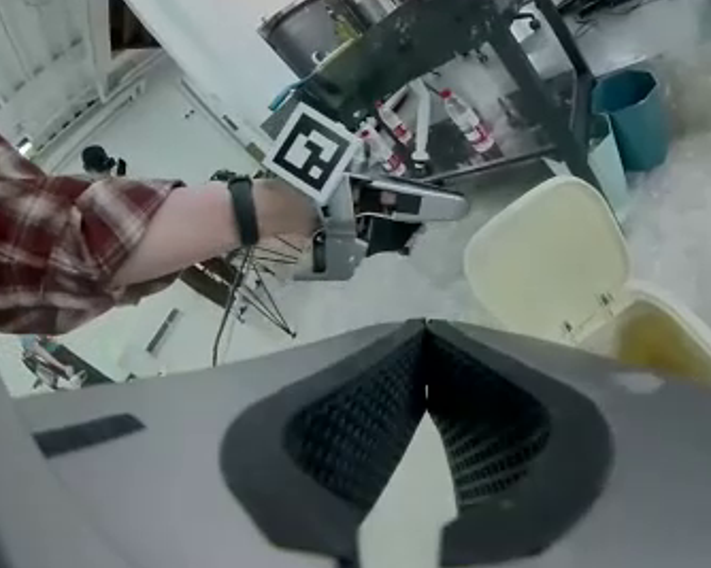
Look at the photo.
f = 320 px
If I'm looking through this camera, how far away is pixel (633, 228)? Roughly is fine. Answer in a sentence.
The depth at pixel (633, 228) is 74 cm.
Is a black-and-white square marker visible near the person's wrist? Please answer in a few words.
Yes, it is visible.
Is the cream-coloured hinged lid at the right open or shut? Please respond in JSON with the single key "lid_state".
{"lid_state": "open"}
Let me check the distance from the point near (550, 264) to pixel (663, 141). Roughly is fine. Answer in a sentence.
The 3D distance between the point near (550, 264) and pixel (663, 141) comes to 87 cm.
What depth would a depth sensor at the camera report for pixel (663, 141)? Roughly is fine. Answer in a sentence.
The distance between the lens and pixel (663, 141) is 66 cm.
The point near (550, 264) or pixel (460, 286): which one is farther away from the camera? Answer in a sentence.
Between the point near (550, 264) and pixel (460, 286), the greater distance from the camera belongs to pixel (460, 286).
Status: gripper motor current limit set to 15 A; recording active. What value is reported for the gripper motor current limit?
15 A
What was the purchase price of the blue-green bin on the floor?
The photo cannot show this.
